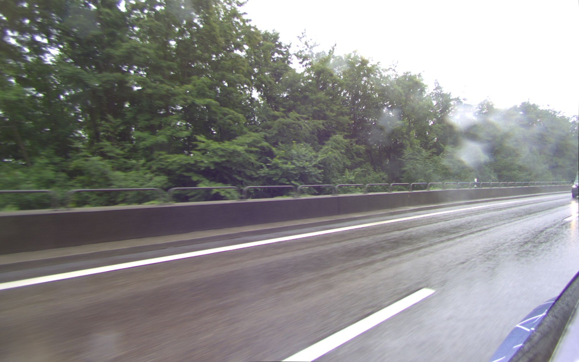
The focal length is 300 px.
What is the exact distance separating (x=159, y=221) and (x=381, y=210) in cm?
887

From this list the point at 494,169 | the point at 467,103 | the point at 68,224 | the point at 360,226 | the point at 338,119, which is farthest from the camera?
the point at 467,103

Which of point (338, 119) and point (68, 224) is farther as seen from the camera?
point (338, 119)

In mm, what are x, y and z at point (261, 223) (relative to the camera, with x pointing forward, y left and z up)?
(8903, 721, -1307)

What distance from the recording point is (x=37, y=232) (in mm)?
5671

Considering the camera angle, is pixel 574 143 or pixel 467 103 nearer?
pixel 467 103

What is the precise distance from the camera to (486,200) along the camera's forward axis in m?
19.2

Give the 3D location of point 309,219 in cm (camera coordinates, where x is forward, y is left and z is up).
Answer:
(977, -78, -133)

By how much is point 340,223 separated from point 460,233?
3.43 meters

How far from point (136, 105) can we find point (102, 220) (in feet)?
39.4

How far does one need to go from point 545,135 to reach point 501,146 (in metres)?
25.0

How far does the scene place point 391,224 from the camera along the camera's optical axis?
9.81 metres

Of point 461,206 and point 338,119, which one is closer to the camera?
point 461,206

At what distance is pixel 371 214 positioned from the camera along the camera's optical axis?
11.4 m

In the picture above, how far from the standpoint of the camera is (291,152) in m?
18.3

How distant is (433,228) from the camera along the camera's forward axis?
904cm

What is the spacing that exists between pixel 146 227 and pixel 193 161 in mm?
6772

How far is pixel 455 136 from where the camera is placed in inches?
1927

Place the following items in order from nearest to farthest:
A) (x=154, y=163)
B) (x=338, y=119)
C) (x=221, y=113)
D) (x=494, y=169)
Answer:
(x=154, y=163) → (x=221, y=113) → (x=338, y=119) → (x=494, y=169)

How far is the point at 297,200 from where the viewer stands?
32.7 ft

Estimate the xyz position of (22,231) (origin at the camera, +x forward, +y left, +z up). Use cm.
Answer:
(551, 485, -96)

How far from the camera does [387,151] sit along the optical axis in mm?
47071

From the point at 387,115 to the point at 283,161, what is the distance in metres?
23.2
